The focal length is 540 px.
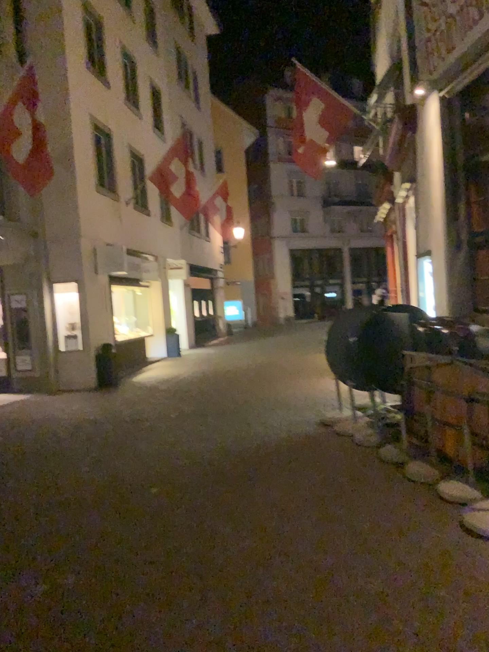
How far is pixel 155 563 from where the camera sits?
10.4ft

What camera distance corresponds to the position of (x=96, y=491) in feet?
15.0

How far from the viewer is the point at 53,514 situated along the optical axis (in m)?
4.16

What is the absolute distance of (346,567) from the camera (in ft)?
9.35

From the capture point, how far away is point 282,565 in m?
2.96

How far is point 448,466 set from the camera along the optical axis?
3.86 metres

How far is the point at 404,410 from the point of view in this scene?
187 inches

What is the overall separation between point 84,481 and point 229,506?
1.68 meters

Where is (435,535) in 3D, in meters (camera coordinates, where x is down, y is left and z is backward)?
(1.22, -1.09, -3.07)

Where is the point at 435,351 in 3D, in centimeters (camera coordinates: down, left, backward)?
(27, -159, -449)

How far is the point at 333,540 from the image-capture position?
317 cm

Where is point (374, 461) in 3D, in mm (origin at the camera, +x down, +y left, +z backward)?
(1145, -1055, -4375)

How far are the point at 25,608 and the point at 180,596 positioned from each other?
2.80 ft

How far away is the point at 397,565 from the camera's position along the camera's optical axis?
2.80m
